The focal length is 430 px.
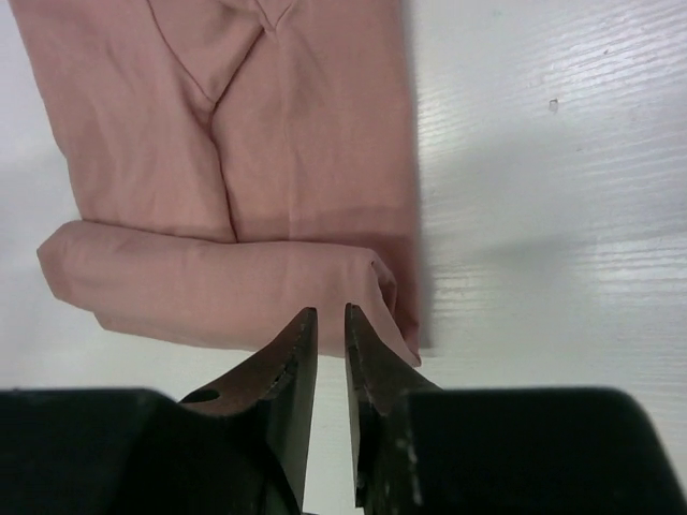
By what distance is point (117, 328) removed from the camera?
30.8 cm

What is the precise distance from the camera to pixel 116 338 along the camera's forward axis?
327 mm

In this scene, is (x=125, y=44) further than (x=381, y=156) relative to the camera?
Yes

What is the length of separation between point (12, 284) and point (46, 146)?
0.464 ft

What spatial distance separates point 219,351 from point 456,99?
21.3 centimetres

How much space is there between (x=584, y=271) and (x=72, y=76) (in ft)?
1.006

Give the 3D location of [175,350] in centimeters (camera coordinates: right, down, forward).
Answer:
(-12.2, 6.4, 30.2)

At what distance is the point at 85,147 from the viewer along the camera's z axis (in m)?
0.275

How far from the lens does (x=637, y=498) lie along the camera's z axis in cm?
2.9

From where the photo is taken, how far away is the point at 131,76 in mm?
239

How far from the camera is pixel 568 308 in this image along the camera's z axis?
0.193m

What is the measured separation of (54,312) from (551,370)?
1.219ft

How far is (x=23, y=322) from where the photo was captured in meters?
0.370

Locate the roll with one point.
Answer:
(216, 283)

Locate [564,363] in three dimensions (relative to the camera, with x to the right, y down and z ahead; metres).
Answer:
(0.104, 0.049, 0.200)

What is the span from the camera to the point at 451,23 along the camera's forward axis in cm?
17.9

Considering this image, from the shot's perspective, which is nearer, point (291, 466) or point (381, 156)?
point (291, 466)
